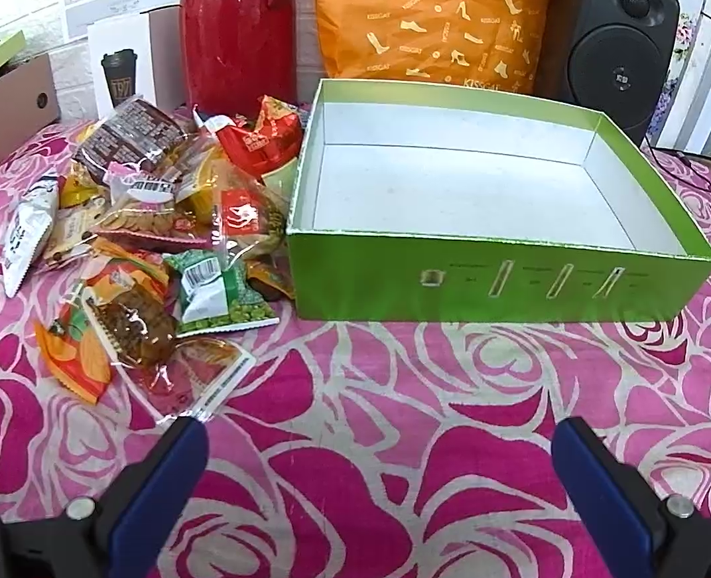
From the lens, the rose-print tabletop at (461, 391) is about 20.6 cm away.
The green box at (488, 285) lies at roughly 21.3 cm from the camera.
A string stretched from the green box at (488, 285) to the rose-print tabletop at (461, 391) would measure 5.9 cm.
The depth of the spot at pixel (147, 392) is 19.2 cm.
In this image, the depth of the spot at pixel (500, 104) is roughly 33.4 cm.
